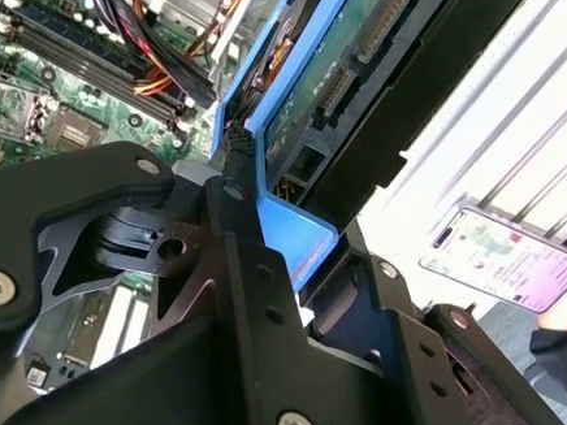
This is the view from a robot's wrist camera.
[INFO] viewer distance to the point at (436, 373): 0.089 m
[INFO] Euclidean the point at (433, 420)–the point at (351, 34): 0.084 m
[INFO] the point at (178, 257) z-depth: 0.108 m
[INFO] camera depth of the point at (30, 73): 0.391 m
[INFO] the point at (233, 384) distance from lens: 0.068 m
[INFO] depth of the point at (343, 7): 0.129 m
[INFO] far object the point at (433, 420) vs the point at (351, 34): the point at (351, 34)
